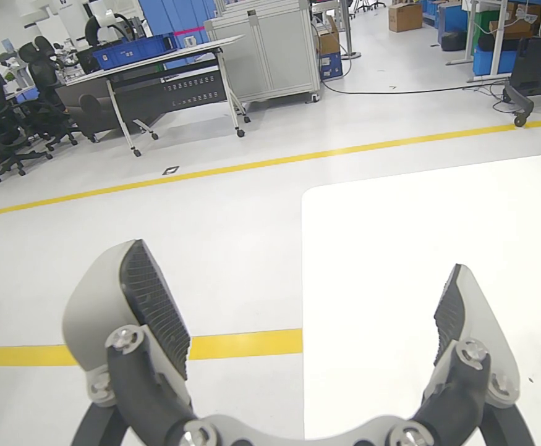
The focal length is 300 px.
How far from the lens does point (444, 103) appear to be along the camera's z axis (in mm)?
2479

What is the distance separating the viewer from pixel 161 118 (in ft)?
13.945

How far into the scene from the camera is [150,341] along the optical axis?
8.5cm

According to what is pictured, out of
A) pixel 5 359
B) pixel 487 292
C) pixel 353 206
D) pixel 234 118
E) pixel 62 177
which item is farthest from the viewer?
pixel 62 177

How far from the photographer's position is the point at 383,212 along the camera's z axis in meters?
0.435

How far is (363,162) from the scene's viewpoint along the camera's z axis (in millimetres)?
2040

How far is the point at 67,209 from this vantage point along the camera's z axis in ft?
8.837

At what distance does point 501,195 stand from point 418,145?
1.870 meters

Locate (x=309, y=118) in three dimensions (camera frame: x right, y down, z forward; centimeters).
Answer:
(38.1, -101.4, 293.2)

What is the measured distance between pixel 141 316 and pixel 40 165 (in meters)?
4.802

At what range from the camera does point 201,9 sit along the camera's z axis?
3726 mm

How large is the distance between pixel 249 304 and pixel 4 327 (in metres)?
1.481

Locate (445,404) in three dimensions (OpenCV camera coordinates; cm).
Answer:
(4.2, 4.4, 6.2)

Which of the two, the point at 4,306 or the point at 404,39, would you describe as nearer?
the point at 4,306

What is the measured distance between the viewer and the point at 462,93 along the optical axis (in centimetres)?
256.4

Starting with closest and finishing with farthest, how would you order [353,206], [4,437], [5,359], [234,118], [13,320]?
[353,206] → [4,437] → [5,359] → [13,320] → [234,118]

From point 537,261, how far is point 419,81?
3395mm

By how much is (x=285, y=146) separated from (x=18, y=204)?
2723 mm

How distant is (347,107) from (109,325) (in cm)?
316.6

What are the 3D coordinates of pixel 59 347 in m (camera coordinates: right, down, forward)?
(-1.017, 0.598, 1.452)

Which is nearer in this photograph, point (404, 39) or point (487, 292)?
point (487, 292)

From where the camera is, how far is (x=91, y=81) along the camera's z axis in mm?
3450
